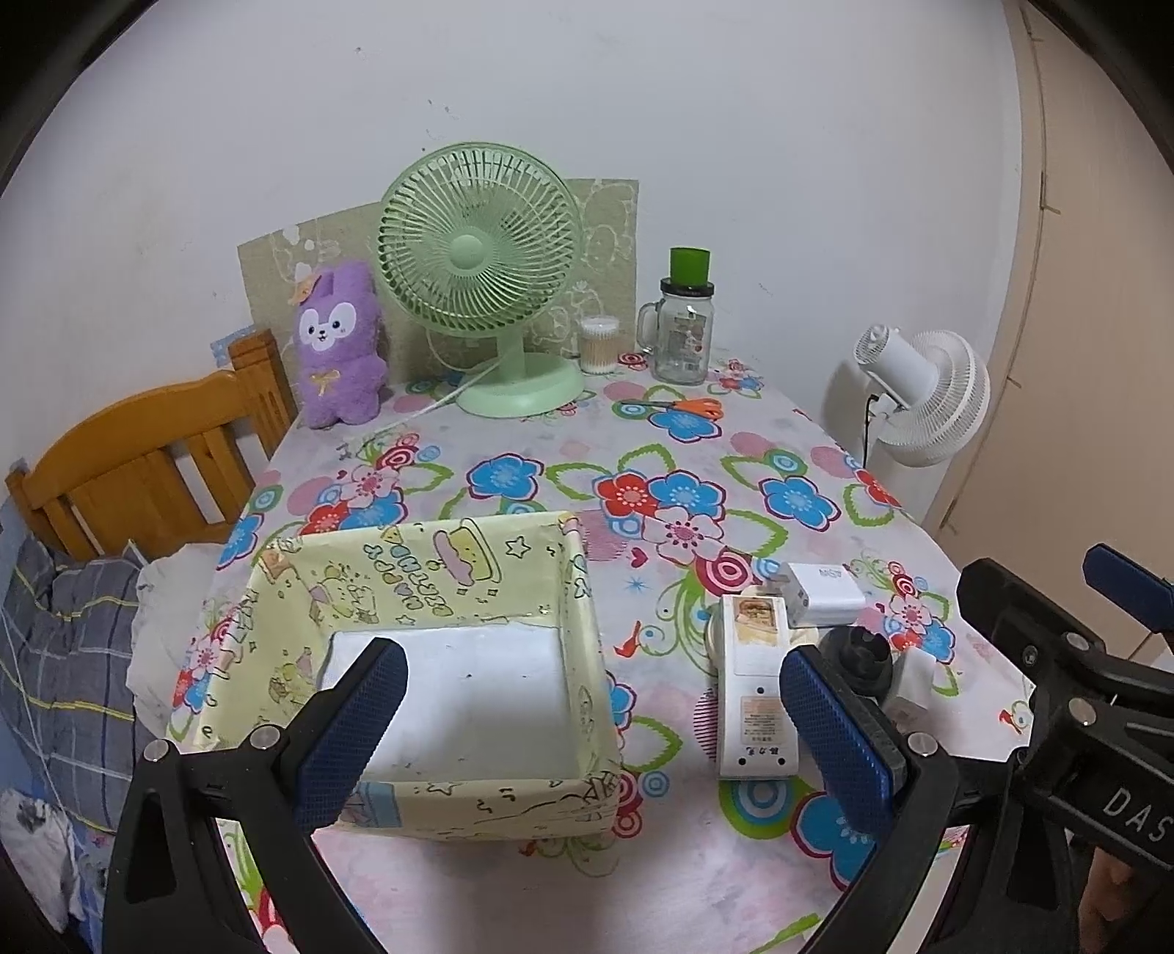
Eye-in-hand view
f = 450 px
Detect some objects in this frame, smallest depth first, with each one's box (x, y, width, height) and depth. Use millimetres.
white power adapter: [880, 647, 57, 86]; 206 mm
white power adapter: [707, 595, 91, 184]; 255 mm
white power adapter: [765, 563, 101, 65]; 272 mm
green desk fan: [375, 142, 208, 276]; 353 mm
purple plush toy: [297, 261, 90, 167]; 496 mm
orange scissors: [632, 398, 92, 23]; 542 mm
glass mason jar: [637, 279, 78, 106]; 552 mm
cotton swab container: [579, 316, 41, 58]; 591 mm
white fan: [855, 324, 136, 143]; 615 mm

